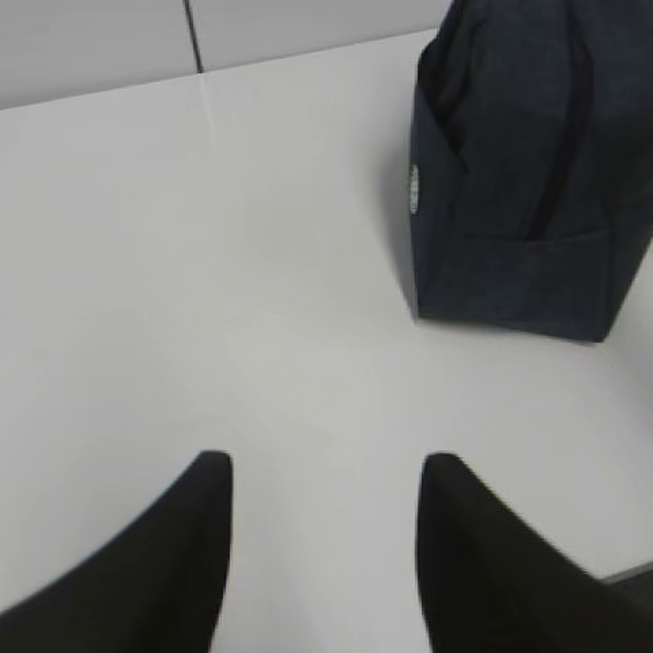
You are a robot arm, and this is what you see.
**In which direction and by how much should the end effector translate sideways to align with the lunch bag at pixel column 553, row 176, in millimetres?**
129 to the right

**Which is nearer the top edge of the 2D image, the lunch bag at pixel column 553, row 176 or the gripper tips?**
the lunch bag at pixel column 553, row 176

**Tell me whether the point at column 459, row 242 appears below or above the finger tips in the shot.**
above

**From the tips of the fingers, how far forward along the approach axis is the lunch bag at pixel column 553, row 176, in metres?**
0.271

